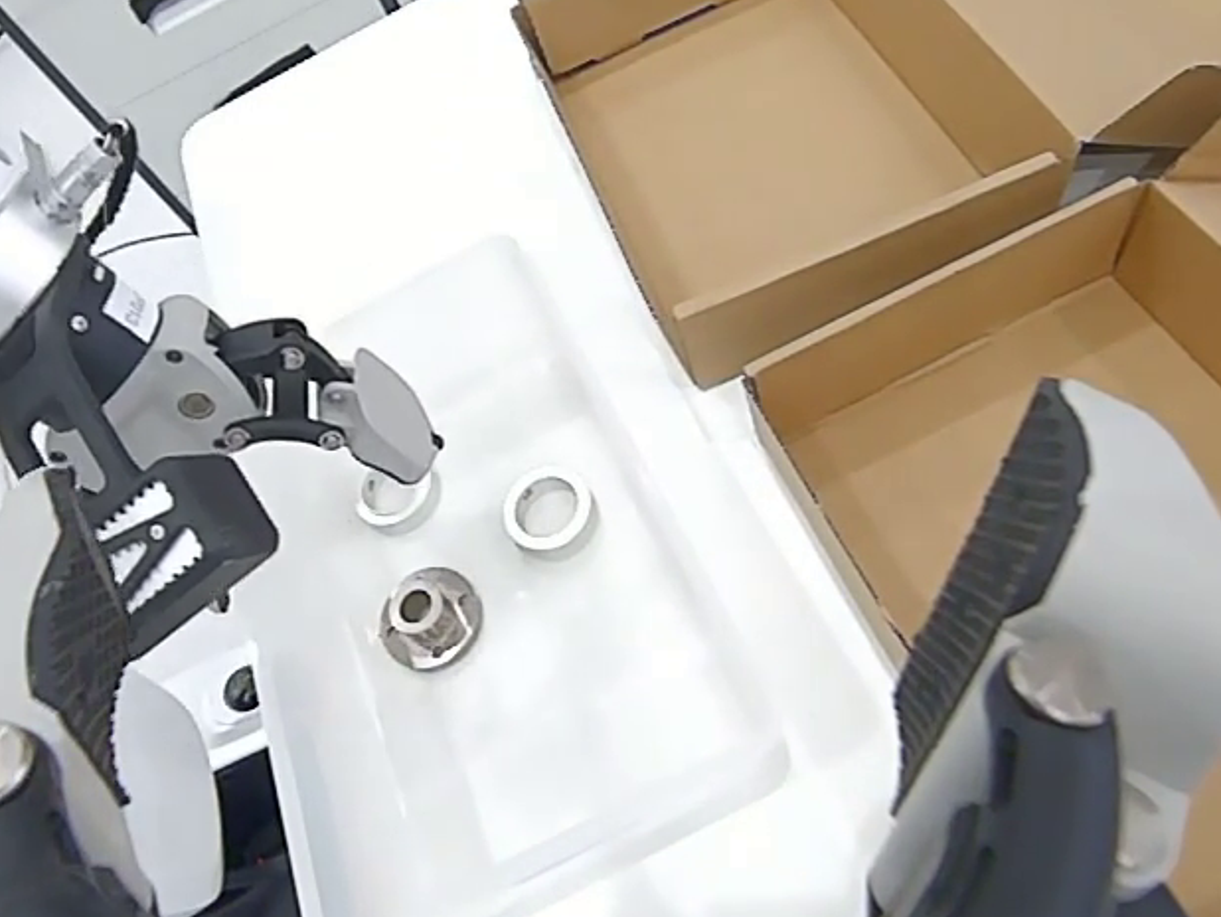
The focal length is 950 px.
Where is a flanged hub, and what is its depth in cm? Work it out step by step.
Position in the image: (427, 617)
Opposite edges: (384, 643), (478, 596)
Size in pixels = sqrt((478 - 384)^2 + (643 - 596)^2) = 105 px
True size ≈ 5.5 cm
Distance from the camera = focal length * true size / size in pixels = 950 * 5.5 / 105 = 49.8 cm
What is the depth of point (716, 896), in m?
0.406
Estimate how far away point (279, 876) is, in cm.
53.6
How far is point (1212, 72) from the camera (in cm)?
44.0
